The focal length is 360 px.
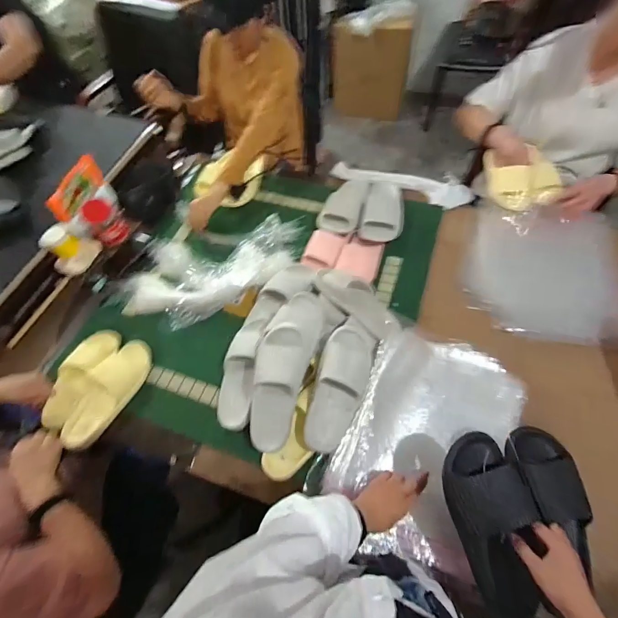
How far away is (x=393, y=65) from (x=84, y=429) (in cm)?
224.1

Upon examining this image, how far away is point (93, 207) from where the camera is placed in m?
1.009

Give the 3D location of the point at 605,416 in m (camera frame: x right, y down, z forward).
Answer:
(0.619, 0.224, 0.741)

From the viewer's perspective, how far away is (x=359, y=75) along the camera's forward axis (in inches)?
79.64

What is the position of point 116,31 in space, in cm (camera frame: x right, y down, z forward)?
(-98.0, -141.3, 181.1)

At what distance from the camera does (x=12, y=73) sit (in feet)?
4.133

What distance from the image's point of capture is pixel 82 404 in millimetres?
792

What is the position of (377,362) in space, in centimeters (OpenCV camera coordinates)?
(14.7, 11.5, 76.7)

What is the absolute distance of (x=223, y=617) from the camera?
24.0cm

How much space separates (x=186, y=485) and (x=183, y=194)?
90.9cm

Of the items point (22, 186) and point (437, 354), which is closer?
point (437, 354)

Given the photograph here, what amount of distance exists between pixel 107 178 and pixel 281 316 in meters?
0.779

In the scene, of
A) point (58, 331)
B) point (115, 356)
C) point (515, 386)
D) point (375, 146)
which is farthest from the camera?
point (375, 146)

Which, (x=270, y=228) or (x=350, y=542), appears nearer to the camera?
(x=350, y=542)

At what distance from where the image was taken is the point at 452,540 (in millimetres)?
630

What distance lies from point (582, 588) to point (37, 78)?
7.178 ft

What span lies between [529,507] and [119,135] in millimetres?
1770

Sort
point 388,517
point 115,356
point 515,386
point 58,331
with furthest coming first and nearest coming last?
point 58,331
point 115,356
point 515,386
point 388,517

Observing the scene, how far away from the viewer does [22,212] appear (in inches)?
39.40

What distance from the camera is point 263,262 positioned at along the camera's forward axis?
950mm

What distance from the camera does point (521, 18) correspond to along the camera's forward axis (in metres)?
1.513

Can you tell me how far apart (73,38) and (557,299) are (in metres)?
2.687
